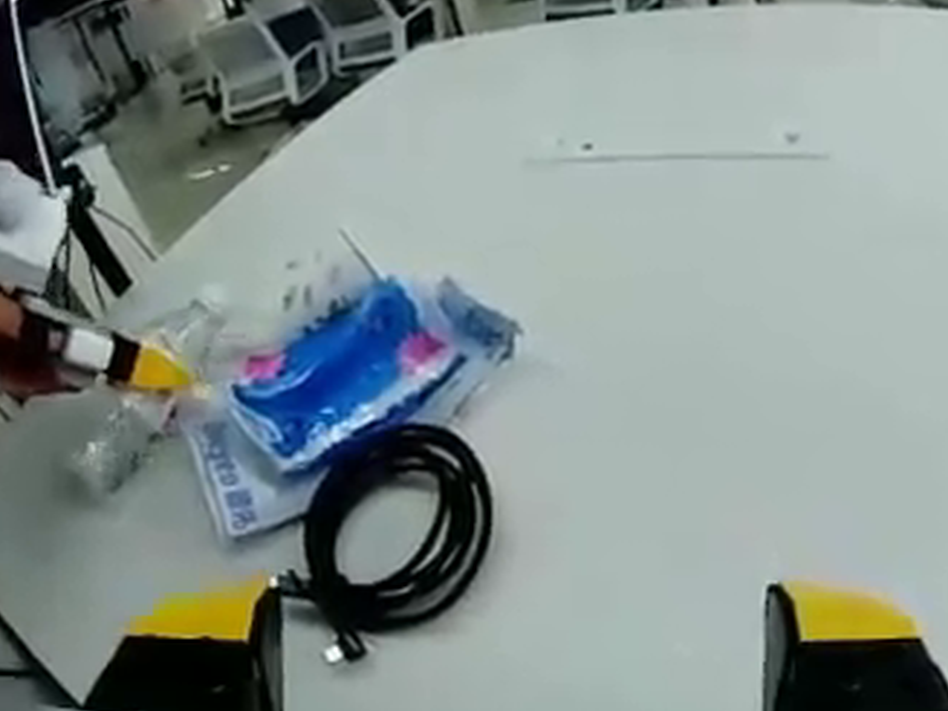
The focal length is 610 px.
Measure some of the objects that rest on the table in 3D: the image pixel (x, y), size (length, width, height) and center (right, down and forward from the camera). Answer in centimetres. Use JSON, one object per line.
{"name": "coiled black cable", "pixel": [455, 547], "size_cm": [11.0, 9.5, 1.8], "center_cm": [-4.4, 8.6, 29.0]}

